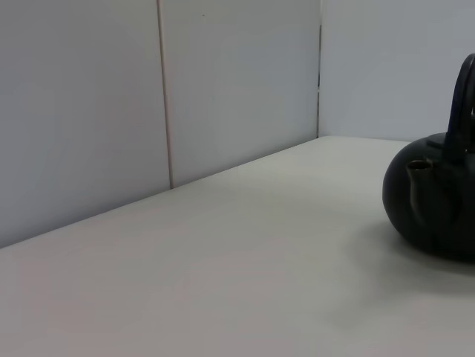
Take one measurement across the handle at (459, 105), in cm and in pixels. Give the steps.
Actual span ≈ 6.3 cm
Edge pixels: (459, 74), (459, 161)
Apparent span = 161 - 74 = 87 px
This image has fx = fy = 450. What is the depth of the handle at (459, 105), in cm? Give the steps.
Depth = focal length · actual span / apparent span = 450 · 6.3 / 87 = 32.6 cm
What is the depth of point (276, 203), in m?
0.50
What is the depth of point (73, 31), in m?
0.44
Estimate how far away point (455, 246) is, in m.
0.34
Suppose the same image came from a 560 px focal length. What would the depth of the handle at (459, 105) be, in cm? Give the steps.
Depth = focal length · actual span / apparent span = 560 · 6.3 / 87 = 40.6 cm
